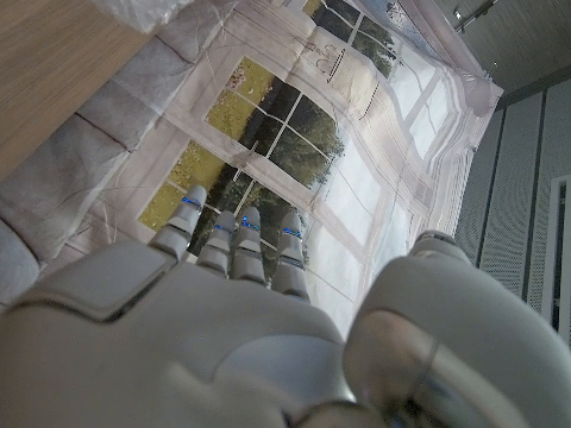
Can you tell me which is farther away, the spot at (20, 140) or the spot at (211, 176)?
The spot at (211, 176).
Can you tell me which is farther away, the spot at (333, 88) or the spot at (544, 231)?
The spot at (544, 231).
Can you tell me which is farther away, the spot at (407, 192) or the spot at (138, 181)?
The spot at (407, 192).
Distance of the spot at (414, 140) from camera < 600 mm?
No.
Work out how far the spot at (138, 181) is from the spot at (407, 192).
629 mm.
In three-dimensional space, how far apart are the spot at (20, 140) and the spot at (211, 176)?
241 mm.
